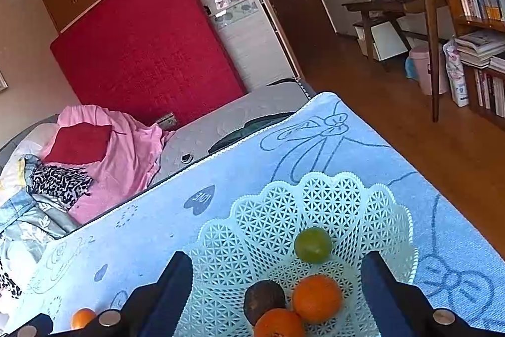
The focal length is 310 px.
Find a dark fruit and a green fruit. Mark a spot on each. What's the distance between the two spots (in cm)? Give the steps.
Dark fruit: pixel (265, 296), depth ≈ 23.7 cm
Green fruit: pixel (312, 244), depth ≈ 26.6 cm
Gap across the image ≈ 5.5 cm
Depth gap = 26.6 − 23.7 = 2.9 cm
Distance = √(gap across the image² + depth gap²) = √(5.5² + 2.9²) = 6.2 cm
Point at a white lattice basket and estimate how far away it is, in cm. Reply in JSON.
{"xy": [242, 249], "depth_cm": 31.6}
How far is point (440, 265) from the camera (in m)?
0.22
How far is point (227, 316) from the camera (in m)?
0.26
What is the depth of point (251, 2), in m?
3.02
